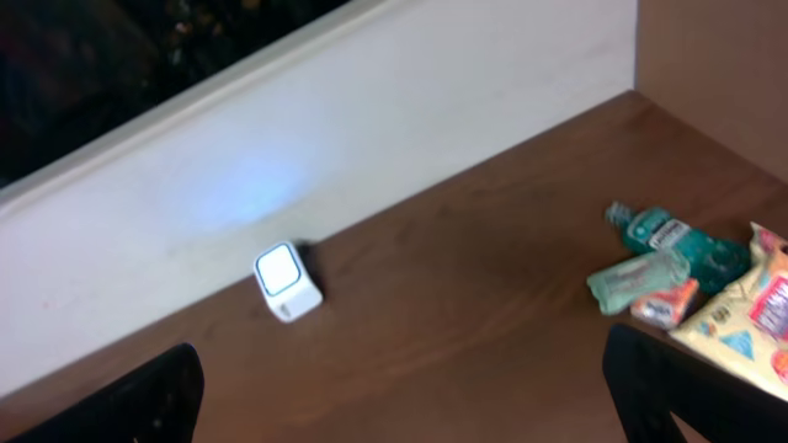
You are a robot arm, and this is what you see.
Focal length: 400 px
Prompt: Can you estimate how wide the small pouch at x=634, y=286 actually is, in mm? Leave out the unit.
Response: 54

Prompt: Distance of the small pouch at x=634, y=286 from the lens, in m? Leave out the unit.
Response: 0.523

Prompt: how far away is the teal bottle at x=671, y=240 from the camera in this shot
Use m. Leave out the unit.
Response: 0.556

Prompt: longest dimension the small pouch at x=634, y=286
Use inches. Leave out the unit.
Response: 5.0

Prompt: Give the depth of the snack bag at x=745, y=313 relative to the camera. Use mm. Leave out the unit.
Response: 463

